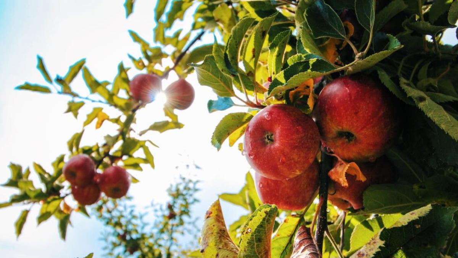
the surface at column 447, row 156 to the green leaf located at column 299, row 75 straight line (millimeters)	153
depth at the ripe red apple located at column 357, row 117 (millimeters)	420
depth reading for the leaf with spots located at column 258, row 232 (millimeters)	358
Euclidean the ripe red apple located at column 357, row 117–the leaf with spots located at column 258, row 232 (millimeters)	147
